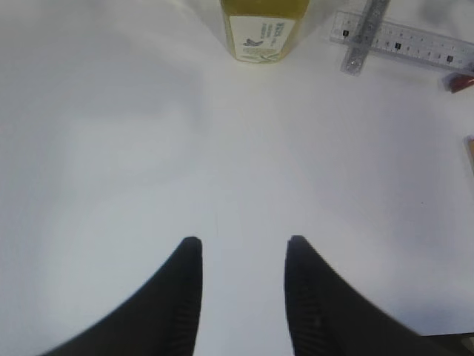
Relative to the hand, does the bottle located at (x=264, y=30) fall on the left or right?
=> right
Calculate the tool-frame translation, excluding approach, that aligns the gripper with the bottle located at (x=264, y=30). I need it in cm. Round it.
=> 2 to the right, 7 up
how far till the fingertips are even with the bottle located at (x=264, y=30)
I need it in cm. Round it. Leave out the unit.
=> 18
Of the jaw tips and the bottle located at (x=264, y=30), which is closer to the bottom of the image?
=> the jaw tips
